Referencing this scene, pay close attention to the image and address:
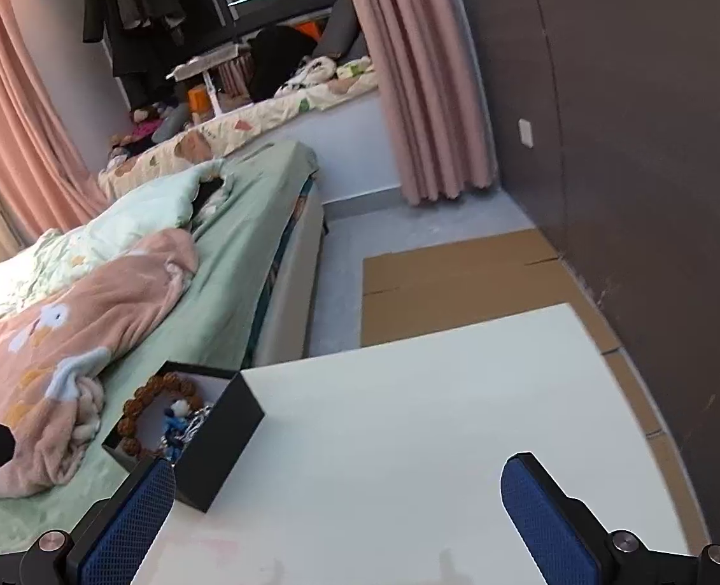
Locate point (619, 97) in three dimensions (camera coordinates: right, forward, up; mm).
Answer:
(527, 601, 418)

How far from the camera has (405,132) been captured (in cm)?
149.7

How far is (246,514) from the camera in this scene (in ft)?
0.867

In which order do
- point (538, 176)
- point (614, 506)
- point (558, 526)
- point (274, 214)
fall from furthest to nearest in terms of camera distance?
point (538, 176), point (274, 214), point (614, 506), point (558, 526)

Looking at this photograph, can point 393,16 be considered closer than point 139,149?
Yes

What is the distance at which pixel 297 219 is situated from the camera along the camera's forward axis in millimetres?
1268

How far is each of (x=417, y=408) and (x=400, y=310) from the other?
858 mm

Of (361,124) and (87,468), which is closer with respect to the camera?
(87,468)

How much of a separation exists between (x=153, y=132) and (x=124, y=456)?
7.869 feet

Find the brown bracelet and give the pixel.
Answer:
[146,401]

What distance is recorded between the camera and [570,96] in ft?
2.651

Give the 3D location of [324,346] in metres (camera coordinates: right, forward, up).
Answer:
(-0.103, 1.127, -0.156)

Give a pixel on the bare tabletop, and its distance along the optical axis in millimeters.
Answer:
(426, 418), 305 millimeters

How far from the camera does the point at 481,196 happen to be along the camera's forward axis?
1721mm

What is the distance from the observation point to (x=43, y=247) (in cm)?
108.3

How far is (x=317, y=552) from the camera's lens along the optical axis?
0.227m

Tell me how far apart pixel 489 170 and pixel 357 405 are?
61.48 inches

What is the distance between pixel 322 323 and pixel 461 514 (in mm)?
1010

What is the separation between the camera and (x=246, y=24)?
2.065 meters
